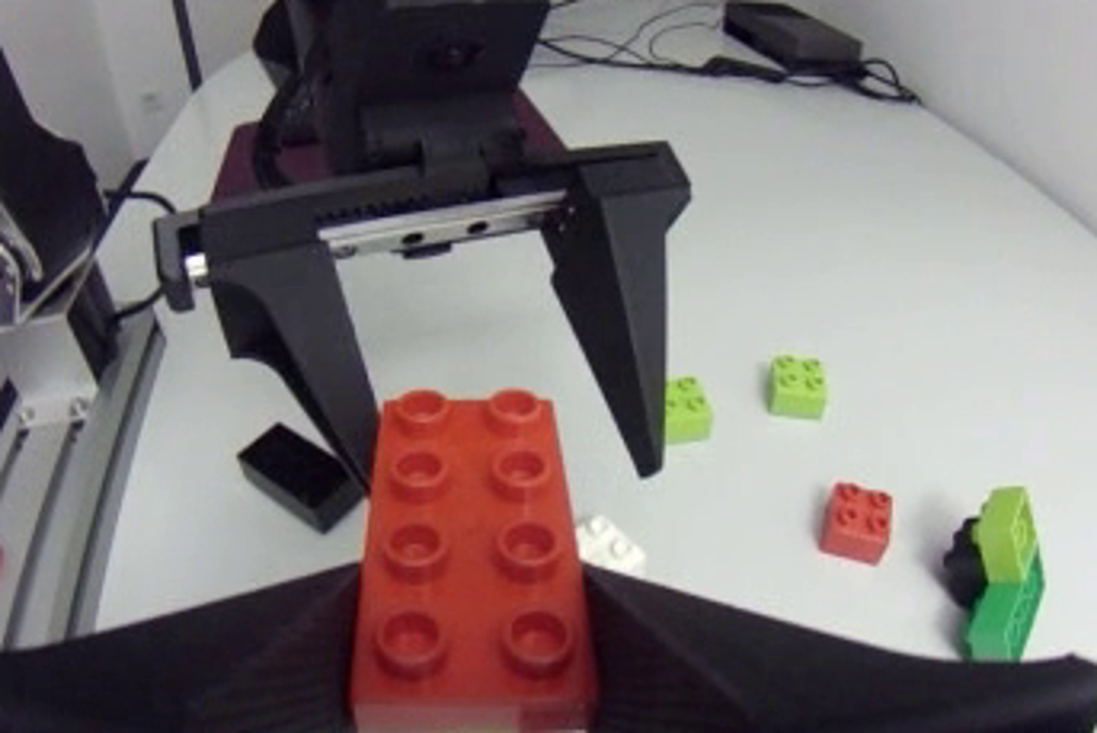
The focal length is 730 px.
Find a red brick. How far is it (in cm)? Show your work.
Position in the image: (471, 555)
Opposite edges: (363, 560), (580, 560)
Apparent size = 580 - 363 = 217 px
True size ~ 3.1 cm
Depth = focal length * true size / apparent size = 730 * 3.1 / 217 = 10.4 cm
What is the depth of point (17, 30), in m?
1.679
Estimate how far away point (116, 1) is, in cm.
220.0
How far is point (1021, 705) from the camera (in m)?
0.035
